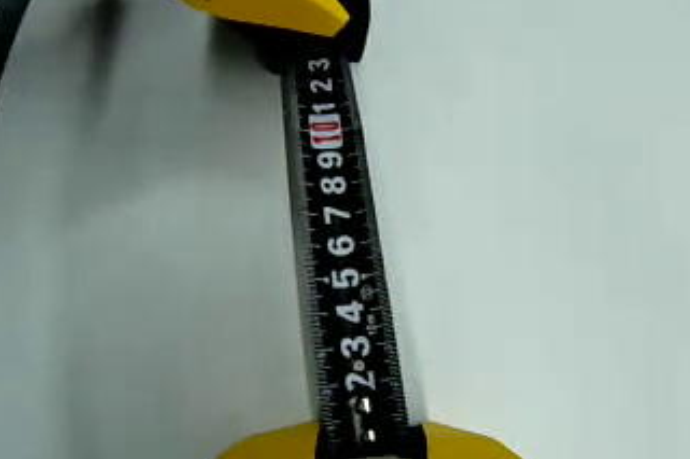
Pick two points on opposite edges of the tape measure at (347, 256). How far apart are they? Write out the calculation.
Actual span: about 2.3 cm
Endpoints: (298, 264), (381, 252)
Apparent span = sqrt((381 - 298)^2 + (264 - 252)^2) = 84 px
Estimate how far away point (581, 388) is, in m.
0.124
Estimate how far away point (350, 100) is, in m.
0.149
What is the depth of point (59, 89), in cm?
17.5
